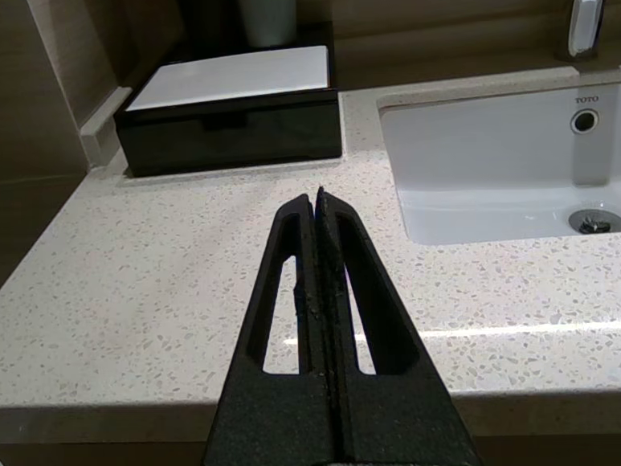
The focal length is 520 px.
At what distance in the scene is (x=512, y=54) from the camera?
26.47 inches

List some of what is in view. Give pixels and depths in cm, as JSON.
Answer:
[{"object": "box", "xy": [231, 124], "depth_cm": 48.4}]

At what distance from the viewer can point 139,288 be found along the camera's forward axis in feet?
1.222

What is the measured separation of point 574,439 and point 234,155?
1.164 feet

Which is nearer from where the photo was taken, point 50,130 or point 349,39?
point 50,130

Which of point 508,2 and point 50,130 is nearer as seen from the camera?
point 50,130

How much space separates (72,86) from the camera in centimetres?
51.8

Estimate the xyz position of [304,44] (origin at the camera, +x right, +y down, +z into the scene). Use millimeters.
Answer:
(-9, -219, 610)

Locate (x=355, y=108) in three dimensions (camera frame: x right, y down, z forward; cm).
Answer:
(5.0, -14.3, 60.8)

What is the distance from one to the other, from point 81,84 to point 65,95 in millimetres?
43

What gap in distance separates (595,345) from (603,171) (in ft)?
1.473

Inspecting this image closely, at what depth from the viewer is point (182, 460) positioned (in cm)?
33.0

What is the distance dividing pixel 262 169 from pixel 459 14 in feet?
1.207

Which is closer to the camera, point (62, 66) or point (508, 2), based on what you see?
point (62, 66)

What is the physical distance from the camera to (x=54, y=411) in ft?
0.969

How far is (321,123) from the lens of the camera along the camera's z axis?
1.597ft

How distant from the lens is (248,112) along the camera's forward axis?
479mm

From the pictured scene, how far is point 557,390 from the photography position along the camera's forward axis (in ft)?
0.890
